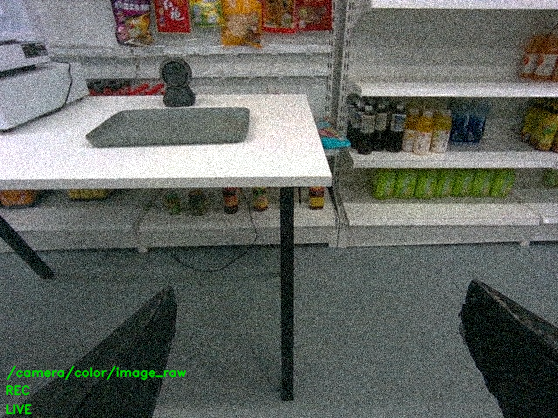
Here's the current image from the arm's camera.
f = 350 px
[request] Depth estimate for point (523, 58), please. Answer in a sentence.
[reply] It's about 1.64 metres away.
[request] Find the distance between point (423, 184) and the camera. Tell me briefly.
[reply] Approximately 1.72 metres.
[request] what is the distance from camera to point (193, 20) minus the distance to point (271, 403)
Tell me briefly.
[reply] By about 0.50 metres.
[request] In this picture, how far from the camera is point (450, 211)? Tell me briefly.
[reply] Close to 1.65 metres.
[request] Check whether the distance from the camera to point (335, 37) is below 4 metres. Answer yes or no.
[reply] Yes
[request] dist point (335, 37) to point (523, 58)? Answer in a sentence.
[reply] That's roughly 0.89 metres.
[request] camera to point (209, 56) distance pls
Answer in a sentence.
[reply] It's roughly 1.62 metres from the lens.
